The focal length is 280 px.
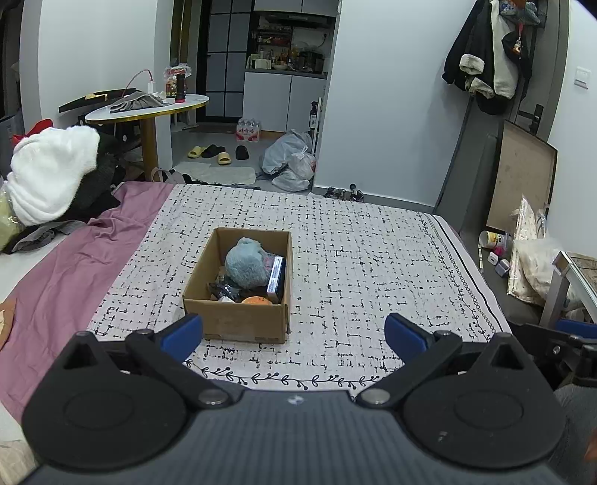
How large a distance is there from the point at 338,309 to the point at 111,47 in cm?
200.0

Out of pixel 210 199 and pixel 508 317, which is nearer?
pixel 508 317

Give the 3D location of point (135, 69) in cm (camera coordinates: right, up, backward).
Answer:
(-102.7, 116.0, -129.3)

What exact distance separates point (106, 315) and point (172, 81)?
1.066m

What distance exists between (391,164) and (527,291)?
128.1 cm

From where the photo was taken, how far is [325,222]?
763mm

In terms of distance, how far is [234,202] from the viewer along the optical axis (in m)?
0.804

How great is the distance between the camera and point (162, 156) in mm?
1798

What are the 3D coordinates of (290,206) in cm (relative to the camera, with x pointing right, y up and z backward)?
(-1.2, 12.5, -81.5)

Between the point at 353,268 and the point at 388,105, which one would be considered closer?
the point at 353,268

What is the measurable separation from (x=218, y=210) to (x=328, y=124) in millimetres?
1120

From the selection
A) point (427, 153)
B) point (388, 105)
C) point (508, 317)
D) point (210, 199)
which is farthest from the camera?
point (427, 153)

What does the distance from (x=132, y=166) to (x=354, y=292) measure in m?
1.669

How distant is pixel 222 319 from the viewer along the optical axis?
386 millimetres

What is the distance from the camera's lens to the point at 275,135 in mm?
2719

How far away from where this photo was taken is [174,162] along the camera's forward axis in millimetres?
2082

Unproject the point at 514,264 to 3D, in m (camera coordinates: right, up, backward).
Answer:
(0.666, -0.046, -0.646)

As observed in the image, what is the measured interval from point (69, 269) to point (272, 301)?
496mm

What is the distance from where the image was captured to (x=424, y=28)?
3.604 ft

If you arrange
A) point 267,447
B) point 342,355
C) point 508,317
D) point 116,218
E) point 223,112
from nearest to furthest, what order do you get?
point 267,447 → point 342,355 → point 508,317 → point 116,218 → point 223,112

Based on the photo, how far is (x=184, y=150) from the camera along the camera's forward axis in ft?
7.554

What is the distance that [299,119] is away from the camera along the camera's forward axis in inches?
104.01
